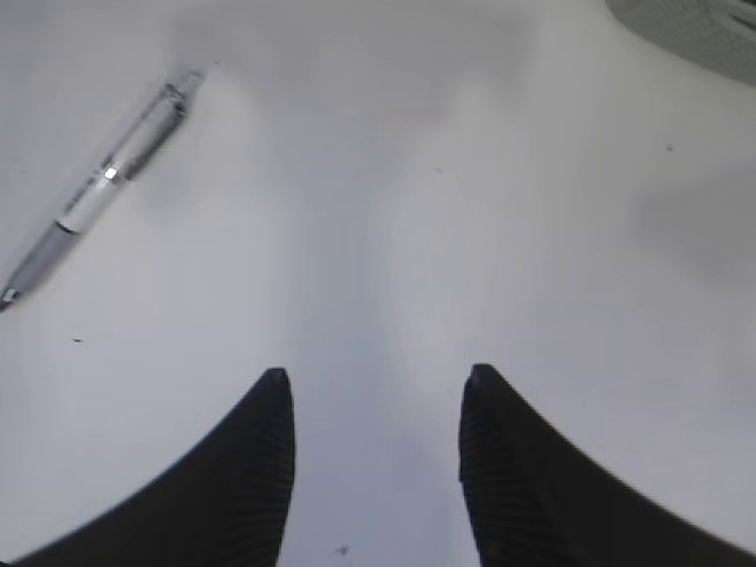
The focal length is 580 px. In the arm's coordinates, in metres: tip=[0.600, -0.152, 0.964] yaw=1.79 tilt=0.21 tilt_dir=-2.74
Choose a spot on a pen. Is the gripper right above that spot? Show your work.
Pen: at (163, 115)
Where the gripper would land: (381, 238)
Gap right in the picture ≈ -0.104 m
Gap up in the picture ≈ 0.059 m
Picture right, in the arm's axes = (cos(yaw), sin(yaw)) = (cos(1.79), sin(1.79)) = (-0.217, 0.976)
Picture up, in the arm's axes = (-sin(yaw), cos(yaw)) = (-0.976, -0.217)
Move = gap right × picture right + gap up × picture up = -0.104 × (-0.217, 0.976) + 0.059 × (-0.976, -0.217) = (-0.035, -0.114) m
New position = tip + move = (0.600, -0.152) + (-0.035, -0.114) = (0.565, -0.266) m
Distance to move = √((-0.035)² + (-0.114)²) = 0.119 m
Lined up (within 0.02 m)? 0.119 ≥ 0.02, so no
